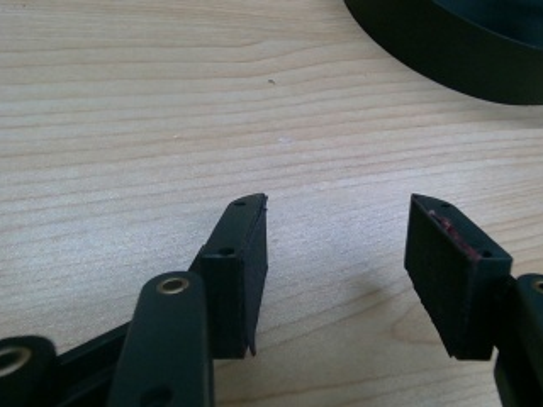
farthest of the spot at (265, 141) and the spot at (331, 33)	the spot at (331, 33)
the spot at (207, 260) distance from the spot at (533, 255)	120 millimeters
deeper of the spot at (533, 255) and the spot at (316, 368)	the spot at (533, 255)
